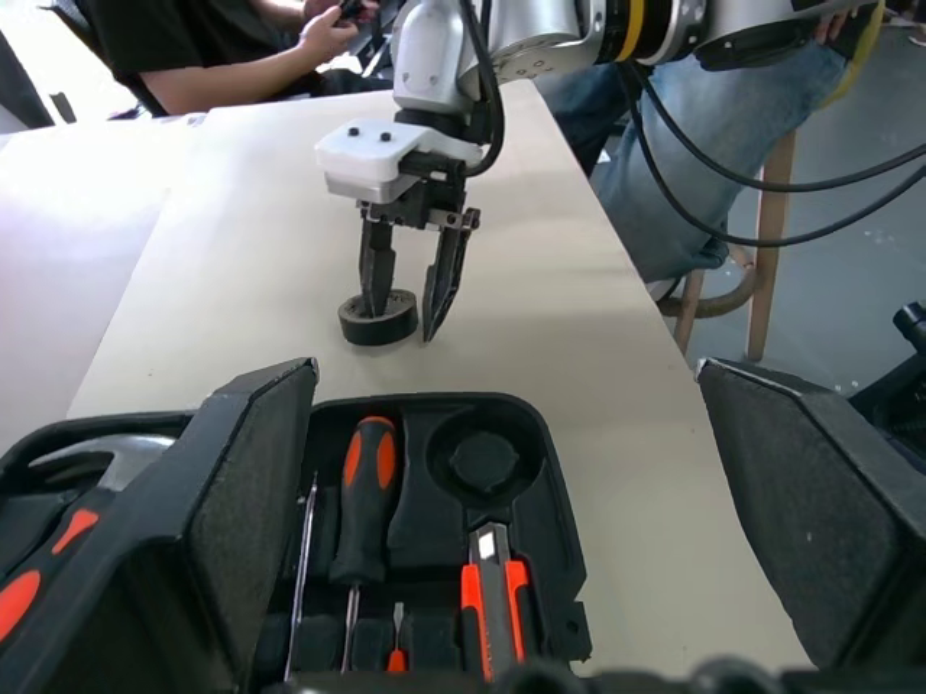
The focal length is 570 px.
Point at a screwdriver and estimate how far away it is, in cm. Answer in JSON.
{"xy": [368, 483], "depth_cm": 26.5}
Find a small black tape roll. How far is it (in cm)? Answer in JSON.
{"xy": [397, 324], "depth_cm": 35.6}
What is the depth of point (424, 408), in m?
0.291
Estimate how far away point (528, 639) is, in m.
0.220
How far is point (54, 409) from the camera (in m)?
0.340
